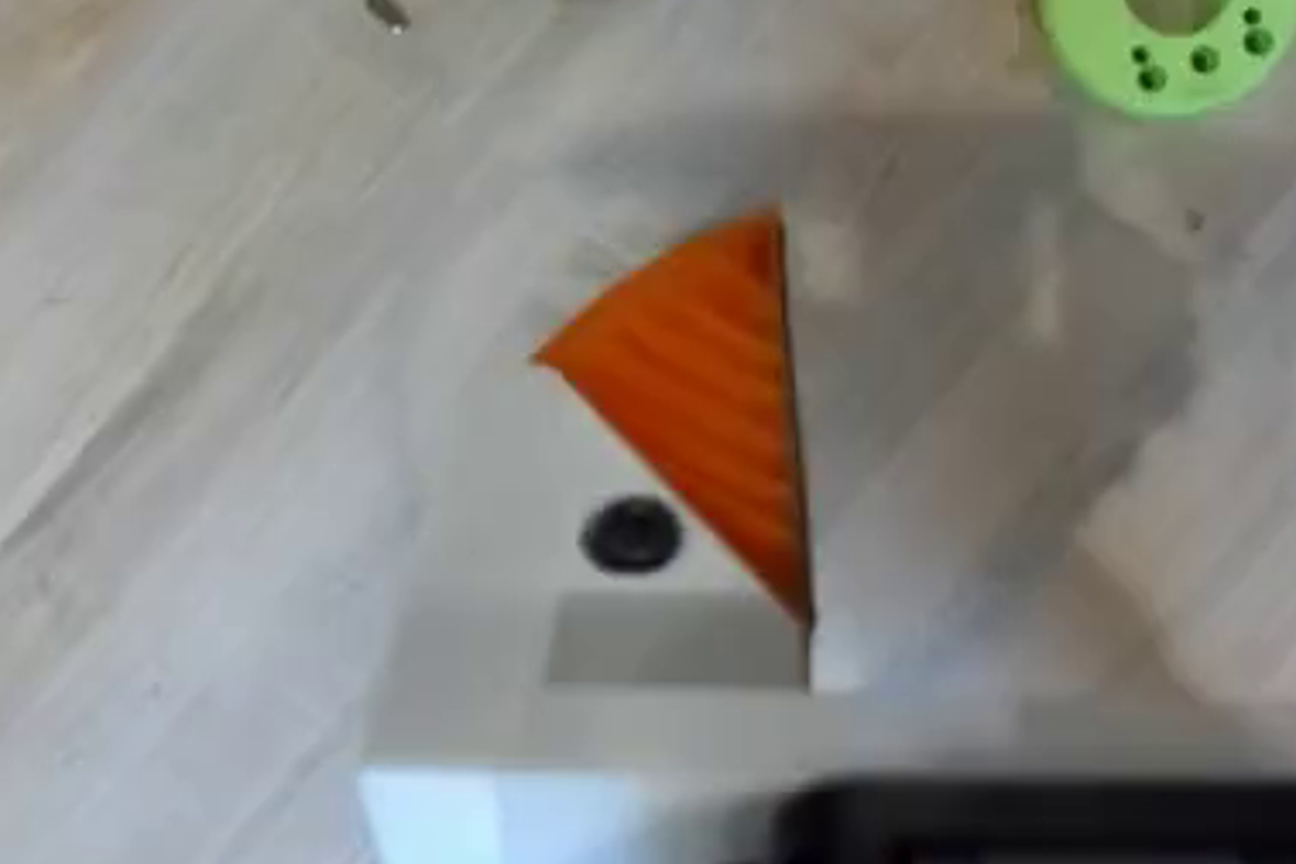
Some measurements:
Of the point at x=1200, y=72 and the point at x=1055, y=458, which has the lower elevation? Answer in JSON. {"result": "point at x=1055, y=458"}
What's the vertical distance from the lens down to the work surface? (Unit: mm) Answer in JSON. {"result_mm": 469}
